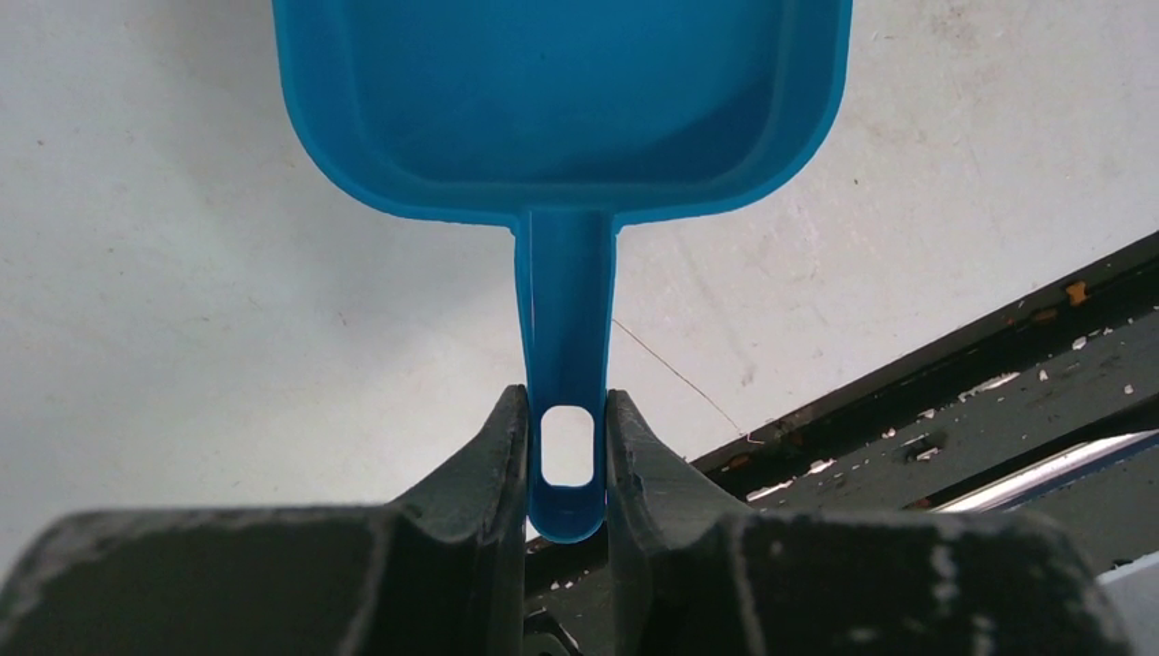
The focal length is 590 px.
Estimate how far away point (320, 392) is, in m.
0.22
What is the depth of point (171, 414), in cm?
22.2
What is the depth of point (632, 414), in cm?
11.8
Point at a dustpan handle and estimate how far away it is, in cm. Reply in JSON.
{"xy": [565, 239], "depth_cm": 12.4}
